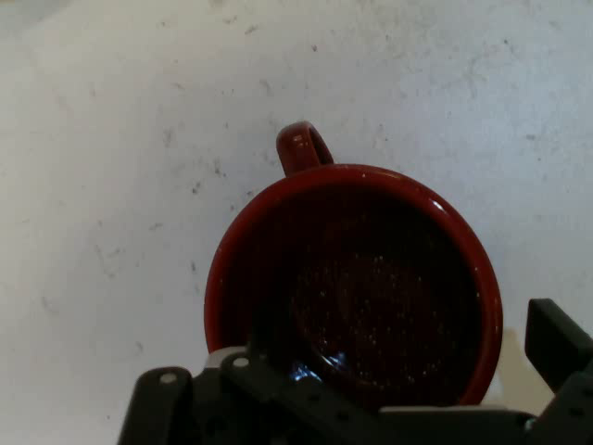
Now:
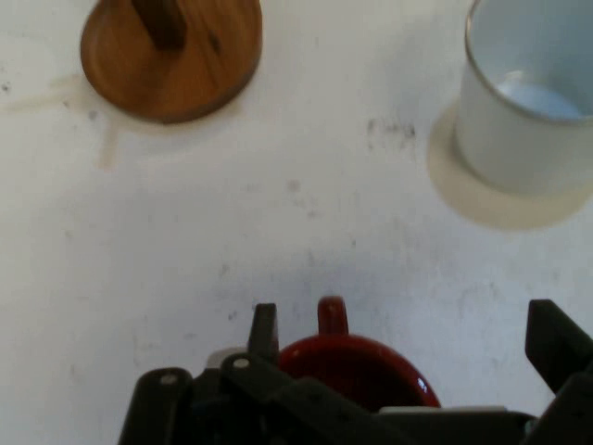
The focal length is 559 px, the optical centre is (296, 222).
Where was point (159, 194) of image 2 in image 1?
[62, 69]
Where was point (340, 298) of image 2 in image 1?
[305, 125]
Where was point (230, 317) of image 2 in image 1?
[194, 191]
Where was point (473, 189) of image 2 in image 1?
out of view
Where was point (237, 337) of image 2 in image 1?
[210, 211]
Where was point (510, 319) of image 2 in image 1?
[540, 76]
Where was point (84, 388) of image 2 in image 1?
[64, 319]
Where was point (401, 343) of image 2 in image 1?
[406, 155]
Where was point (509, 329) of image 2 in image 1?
[541, 90]
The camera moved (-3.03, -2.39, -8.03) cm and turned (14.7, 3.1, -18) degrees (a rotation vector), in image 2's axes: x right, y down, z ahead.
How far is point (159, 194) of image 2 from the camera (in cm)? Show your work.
In image 1: (62, 69)
Lens distortion: small
Without the rotation = (62, 69) rotated by (-14.7, -3.1, 18) degrees = (75, 145)
Parallax in x = 75 - 159 = -84 px
Pixels from centre = 75 - 296 = -221 px
Depth = (focal length × move right - pixels from centre × move ahead) / parallax = (559 × (-3.03) - (-221) × (-8.03)) / (-84) = (-1693.77 - 1774.63) / (-84) = -3468.4 / (-84) = 41.3 cm
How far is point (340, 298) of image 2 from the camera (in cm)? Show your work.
In image 1: (305, 125)
Lens distortion: small
Without the rotation = (305, 125) rotated by (-14.7, -3.1, 18) degrees = (282, 270)
Parallax in x = 282 - 340 = -58 px
Pixels from centre = 282 - 296 = -14 px
Depth = (focal length × move right - pixels from centre × move ahead) / parallax = (559 × (-3.03) - (-14) × (-8.03)) / (-58) = (-1693.77 - 112.42) / (-58) = -1806.19 / (-58) = 31.1 cm
